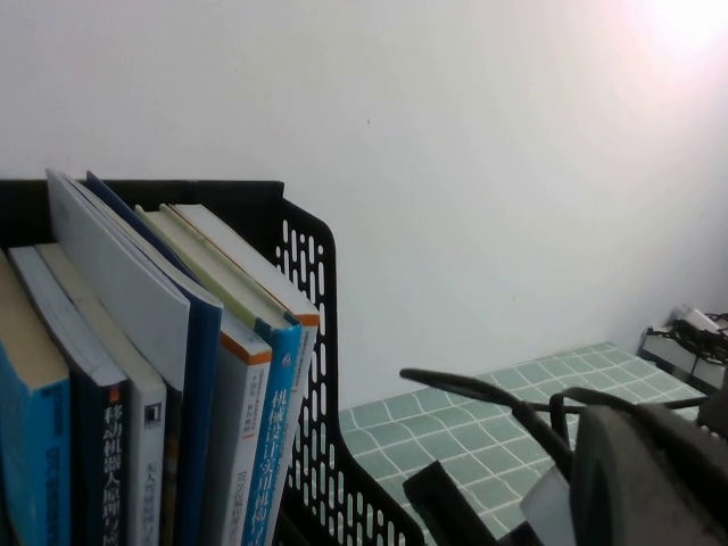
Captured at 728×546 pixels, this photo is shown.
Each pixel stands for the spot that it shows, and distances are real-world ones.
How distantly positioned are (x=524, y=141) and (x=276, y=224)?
341 mm

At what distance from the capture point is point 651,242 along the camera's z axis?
1.085 m

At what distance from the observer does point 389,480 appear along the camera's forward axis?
0.718 meters

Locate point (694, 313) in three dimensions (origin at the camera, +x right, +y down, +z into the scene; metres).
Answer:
(0.582, 0.060, 1.239)

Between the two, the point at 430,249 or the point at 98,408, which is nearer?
the point at 98,408

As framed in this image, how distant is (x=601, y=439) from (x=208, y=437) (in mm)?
285

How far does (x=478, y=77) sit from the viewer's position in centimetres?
72.4

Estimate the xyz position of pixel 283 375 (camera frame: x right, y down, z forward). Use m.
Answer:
(-0.044, 0.051, 0.366)

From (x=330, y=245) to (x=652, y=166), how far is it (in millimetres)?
629

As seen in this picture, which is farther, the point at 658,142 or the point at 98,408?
the point at 658,142

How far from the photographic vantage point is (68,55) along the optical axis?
0.490m

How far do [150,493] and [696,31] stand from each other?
2.946 ft

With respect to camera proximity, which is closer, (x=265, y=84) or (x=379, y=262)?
(x=265, y=84)

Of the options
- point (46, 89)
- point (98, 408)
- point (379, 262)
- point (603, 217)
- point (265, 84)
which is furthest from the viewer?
point (603, 217)

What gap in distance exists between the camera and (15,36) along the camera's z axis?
0.465 metres

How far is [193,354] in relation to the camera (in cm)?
33.5

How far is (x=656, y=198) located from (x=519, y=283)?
11.27 inches

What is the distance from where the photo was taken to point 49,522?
379mm

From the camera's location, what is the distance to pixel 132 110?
1.743 ft

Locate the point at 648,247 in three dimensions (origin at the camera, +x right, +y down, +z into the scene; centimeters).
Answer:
(44.1, -5.1, 108.7)

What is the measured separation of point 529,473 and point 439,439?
0.346ft

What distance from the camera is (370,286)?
0.756 metres

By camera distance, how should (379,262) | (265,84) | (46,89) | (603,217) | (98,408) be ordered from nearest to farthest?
(98,408), (46,89), (265,84), (379,262), (603,217)
